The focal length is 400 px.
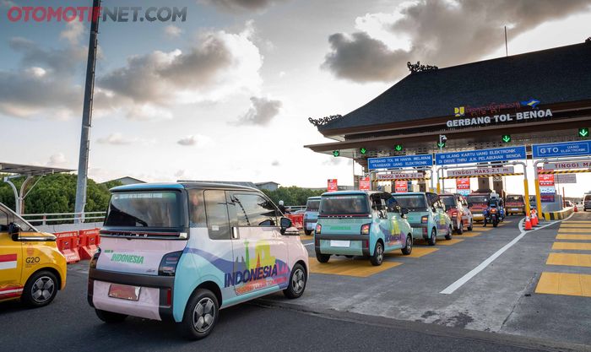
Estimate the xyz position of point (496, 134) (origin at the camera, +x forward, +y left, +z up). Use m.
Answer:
(32.84, -16.62, 3.43)

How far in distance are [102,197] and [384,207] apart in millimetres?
56087

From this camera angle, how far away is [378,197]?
10.8 metres

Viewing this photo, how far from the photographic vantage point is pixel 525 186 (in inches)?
936

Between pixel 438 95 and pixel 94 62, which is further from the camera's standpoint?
pixel 438 95

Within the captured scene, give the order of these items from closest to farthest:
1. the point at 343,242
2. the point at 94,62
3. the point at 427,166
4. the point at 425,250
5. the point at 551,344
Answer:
1. the point at 551,344
2. the point at 343,242
3. the point at 425,250
4. the point at 94,62
5. the point at 427,166

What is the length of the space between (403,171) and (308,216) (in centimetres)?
1536

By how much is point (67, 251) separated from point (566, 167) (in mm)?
28597

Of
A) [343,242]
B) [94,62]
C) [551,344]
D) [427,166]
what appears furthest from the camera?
[427,166]

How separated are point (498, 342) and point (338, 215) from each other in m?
5.93

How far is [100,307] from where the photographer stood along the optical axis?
5035 millimetres

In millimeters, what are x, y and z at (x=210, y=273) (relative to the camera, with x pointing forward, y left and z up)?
(4918, 1053, -1205)

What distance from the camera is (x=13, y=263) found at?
6102 millimetres

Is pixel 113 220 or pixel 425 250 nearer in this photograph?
pixel 113 220

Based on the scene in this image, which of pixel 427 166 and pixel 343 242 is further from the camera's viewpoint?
pixel 427 166

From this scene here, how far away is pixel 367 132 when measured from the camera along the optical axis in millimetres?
42281

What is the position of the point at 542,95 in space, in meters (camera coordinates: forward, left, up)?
(36.72, -22.88, 7.43)

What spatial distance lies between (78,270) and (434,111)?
3726 centimetres

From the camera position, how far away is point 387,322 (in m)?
5.45

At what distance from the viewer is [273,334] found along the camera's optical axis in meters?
4.99

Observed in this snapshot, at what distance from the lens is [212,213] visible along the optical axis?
5.18m

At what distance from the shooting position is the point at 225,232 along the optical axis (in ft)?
17.4

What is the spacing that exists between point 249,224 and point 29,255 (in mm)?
3661
